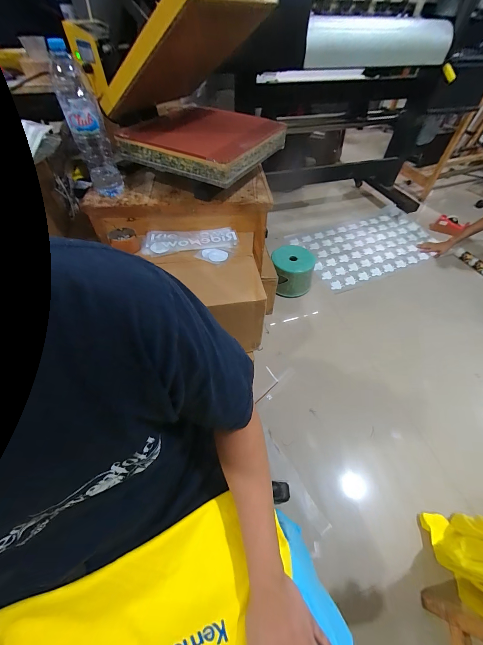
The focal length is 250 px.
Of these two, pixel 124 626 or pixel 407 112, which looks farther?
pixel 407 112

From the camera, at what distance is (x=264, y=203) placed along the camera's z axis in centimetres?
79.4

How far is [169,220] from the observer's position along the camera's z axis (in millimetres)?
820

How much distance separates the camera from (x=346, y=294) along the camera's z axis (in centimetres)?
145.8

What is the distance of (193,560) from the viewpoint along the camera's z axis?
0.372 meters

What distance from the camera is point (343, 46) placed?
3.800 feet

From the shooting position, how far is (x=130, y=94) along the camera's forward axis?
821mm

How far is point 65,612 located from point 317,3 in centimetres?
225.3

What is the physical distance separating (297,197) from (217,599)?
277.7 cm

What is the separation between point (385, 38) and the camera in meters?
1.203

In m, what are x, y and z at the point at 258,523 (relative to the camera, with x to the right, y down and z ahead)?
(0.024, 0.286, 0.362)

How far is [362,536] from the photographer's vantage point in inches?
32.30

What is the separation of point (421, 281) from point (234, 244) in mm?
1304

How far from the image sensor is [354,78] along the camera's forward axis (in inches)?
56.62

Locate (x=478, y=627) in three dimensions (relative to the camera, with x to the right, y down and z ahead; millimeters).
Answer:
(514, 660, 553)

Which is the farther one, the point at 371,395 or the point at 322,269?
the point at 322,269

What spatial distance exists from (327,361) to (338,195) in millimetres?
1909

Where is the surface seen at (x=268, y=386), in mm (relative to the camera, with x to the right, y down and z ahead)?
(117, 275, 1101)

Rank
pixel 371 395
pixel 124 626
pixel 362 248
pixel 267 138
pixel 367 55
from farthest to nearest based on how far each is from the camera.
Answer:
1. pixel 362 248
2. pixel 367 55
3. pixel 371 395
4. pixel 267 138
5. pixel 124 626

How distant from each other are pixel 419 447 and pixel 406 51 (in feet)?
6.091

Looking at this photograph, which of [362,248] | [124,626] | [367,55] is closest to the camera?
[124,626]

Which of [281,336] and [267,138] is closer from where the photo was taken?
[267,138]

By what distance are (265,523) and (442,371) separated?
3.984 feet
